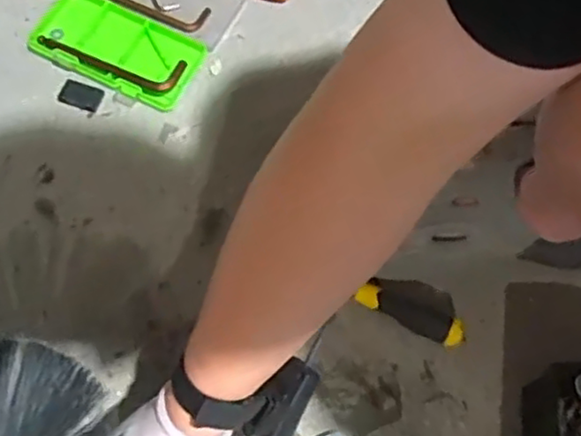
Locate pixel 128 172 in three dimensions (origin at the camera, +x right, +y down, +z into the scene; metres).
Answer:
(-0.174, -0.049, 0.710)

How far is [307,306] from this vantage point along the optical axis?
16.53 inches

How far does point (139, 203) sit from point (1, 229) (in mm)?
139

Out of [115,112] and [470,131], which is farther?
[115,112]

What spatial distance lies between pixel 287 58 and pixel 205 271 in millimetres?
292

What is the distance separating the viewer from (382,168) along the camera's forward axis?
1.196 feet

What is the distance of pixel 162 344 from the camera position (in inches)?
24.70

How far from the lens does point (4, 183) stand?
670 millimetres

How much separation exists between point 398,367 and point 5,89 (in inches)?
20.26

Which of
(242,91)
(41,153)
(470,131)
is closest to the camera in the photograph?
(470,131)

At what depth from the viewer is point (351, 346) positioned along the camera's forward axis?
65.4 cm

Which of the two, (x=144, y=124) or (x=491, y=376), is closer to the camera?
(x=491, y=376)

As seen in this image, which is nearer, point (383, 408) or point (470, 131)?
point (470, 131)

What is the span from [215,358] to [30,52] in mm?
497

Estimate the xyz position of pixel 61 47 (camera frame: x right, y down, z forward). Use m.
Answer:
(-0.261, -0.194, 0.744)

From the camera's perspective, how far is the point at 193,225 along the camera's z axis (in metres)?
0.683

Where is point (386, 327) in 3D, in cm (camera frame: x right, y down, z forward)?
(9.1, 10.6, 66.6)

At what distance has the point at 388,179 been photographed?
368 mm

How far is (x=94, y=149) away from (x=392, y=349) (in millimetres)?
374

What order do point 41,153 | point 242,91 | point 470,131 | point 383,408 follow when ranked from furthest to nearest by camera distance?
point 242,91, point 41,153, point 383,408, point 470,131

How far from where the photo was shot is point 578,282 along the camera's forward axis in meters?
0.713

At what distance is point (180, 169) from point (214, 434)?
32.9 cm

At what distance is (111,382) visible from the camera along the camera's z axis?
23.90 inches
